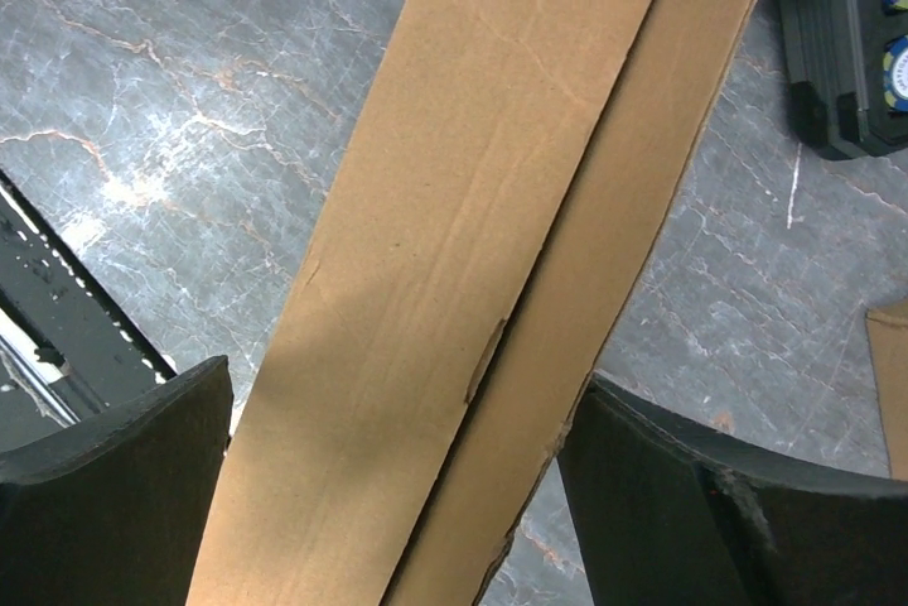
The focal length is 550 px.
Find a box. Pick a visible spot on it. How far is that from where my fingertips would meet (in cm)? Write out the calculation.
Where the fingertips would meet: at (387, 366), depth ≈ 15.0 cm
Box: at (386, 463), depth ≈ 15.5 cm
Forward = object depth − fingertip depth = 15.5 − 15.0 = 0.5 cm
Right of the fingertips ≈ 0.0 cm
Down from the fingertips ≈ 2.8 cm
Straight-line distance = √(forward² + right² + down²) = √(0.5² + 0.0² + 2.8²) = 2.8 cm
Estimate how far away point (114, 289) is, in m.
0.328
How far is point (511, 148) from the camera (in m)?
0.142
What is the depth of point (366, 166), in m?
0.149
